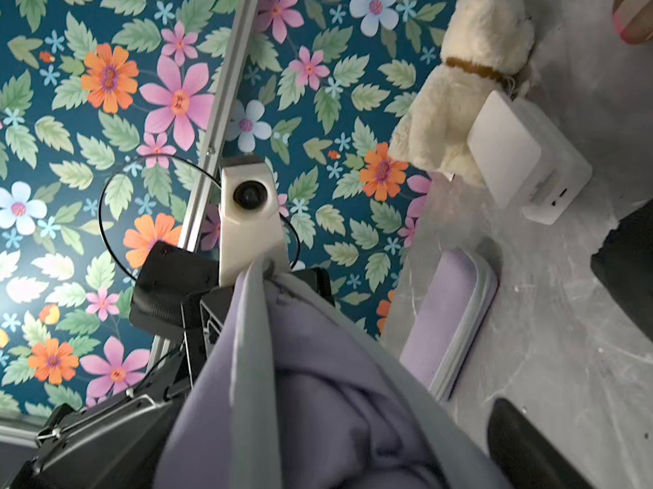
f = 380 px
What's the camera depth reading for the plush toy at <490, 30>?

43.0cm

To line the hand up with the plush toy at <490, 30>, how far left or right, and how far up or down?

Right by 17.8cm, up by 5.8cm

